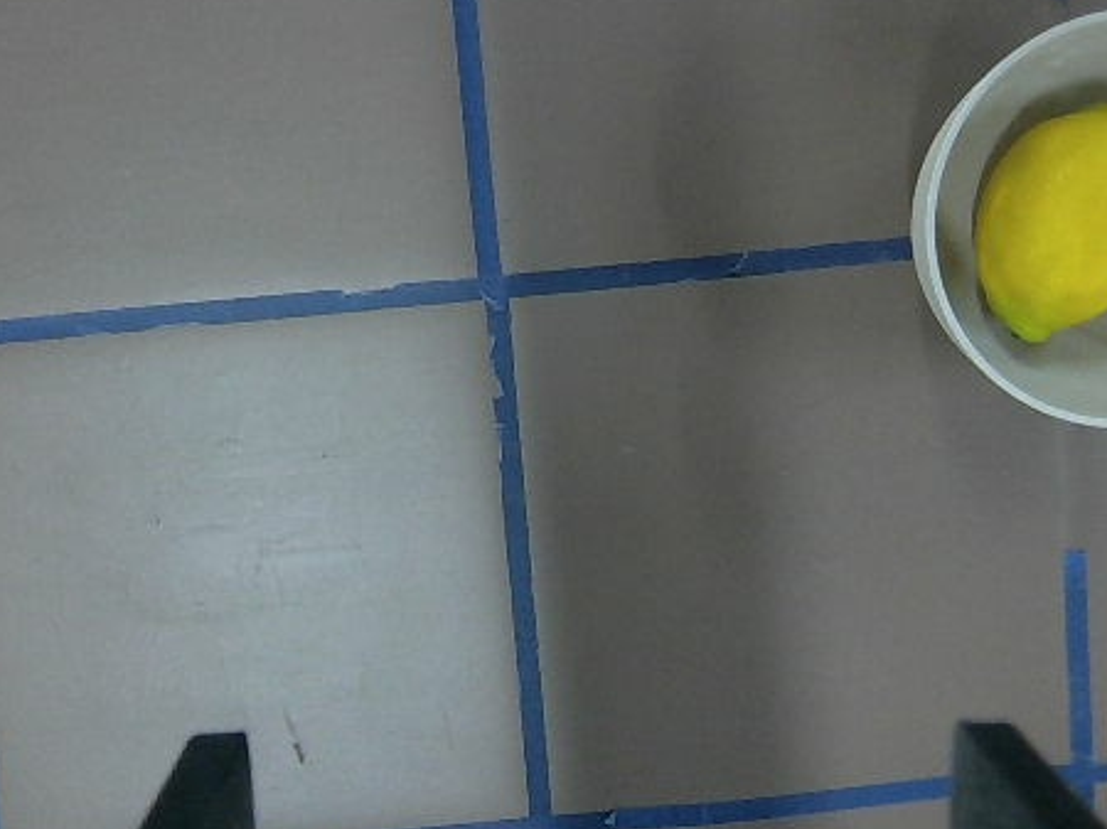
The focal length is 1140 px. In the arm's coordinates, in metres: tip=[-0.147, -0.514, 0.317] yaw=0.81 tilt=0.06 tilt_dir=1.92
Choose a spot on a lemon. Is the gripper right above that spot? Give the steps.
Lemon: pixel (1081, 190)
Spot straight below the gripper: (521, 431)
Error right in the image ≈ 0.206 m
Error up in the image ≈ 0.094 m
Image right, in the arm's axes = (cos(yaw), sin(yaw)) = (cos(0.81), sin(0.81)) = (0.689, 0.724)
Image up, in the arm's axes = (-sin(yaw), cos(yaw)) = (-0.724, 0.689)
Move = error right × image right + error up × image up = 0.206 × (0.689, 0.724) + 0.094 × (-0.724, 0.689) = (0.074, 0.214) m
New position = tip + move = (-0.147, -0.514) + (0.074, 0.214) = (-0.073, -0.300) m
Distance to move = √(0.074² + 0.214²) = 0.226 m
Lined up (within 0.02 m)? 0.226 ≥ 0.02, so no
